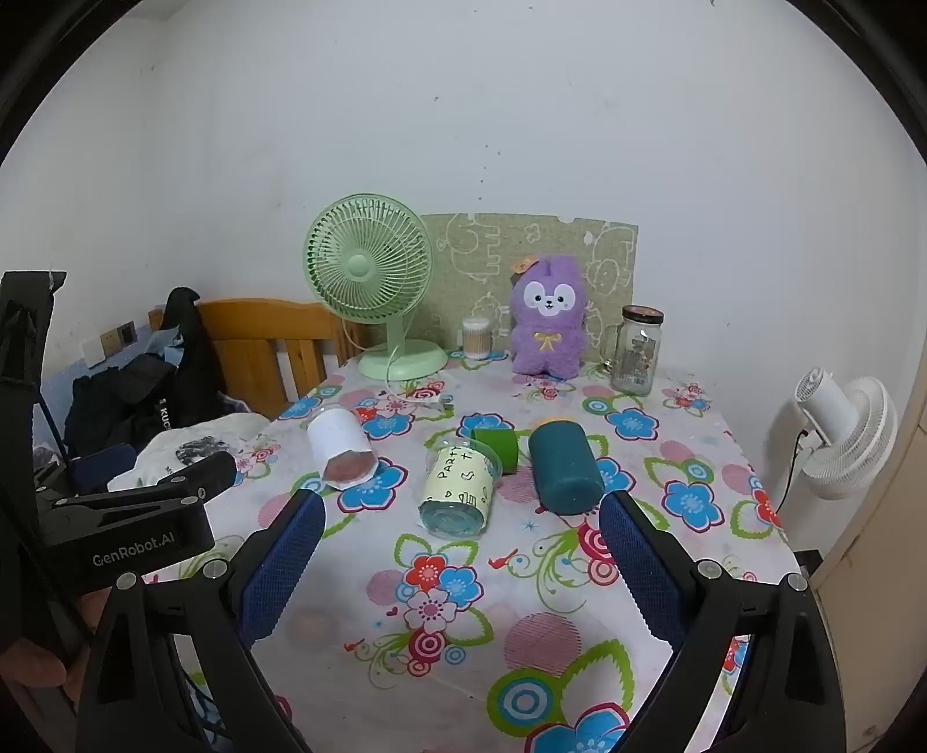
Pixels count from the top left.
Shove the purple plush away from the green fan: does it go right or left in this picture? right
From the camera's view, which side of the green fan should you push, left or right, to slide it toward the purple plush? left
